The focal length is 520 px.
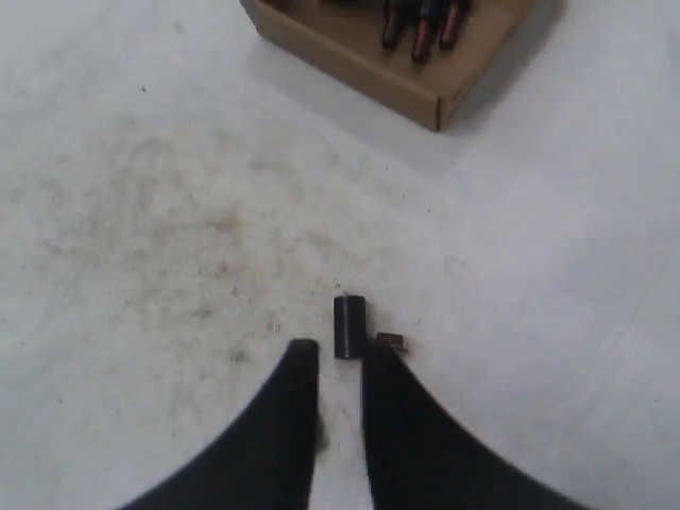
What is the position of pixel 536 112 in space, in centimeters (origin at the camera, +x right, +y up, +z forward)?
(12.0, 7.4, 32.5)

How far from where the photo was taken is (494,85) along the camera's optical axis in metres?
0.34

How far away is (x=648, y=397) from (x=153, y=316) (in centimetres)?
27.6

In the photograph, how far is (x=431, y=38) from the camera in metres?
0.34

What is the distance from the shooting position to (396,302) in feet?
0.98

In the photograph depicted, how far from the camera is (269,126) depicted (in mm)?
348

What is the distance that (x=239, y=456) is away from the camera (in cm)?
7.2

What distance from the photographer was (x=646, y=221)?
295mm

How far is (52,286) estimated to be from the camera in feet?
1.09

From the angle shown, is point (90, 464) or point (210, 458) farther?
point (90, 464)

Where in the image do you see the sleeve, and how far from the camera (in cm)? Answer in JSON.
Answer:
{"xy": [350, 326], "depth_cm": 28.4}

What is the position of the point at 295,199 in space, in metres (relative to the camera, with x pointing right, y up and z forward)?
(-0.029, 0.020, 0.328)

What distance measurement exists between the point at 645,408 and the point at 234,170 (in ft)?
0.88

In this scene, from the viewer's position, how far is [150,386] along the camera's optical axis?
0.30m

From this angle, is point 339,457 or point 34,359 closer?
point 339,457

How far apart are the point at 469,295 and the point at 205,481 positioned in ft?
0.81

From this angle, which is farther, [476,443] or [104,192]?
[104,192]

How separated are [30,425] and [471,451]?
318 millimetres
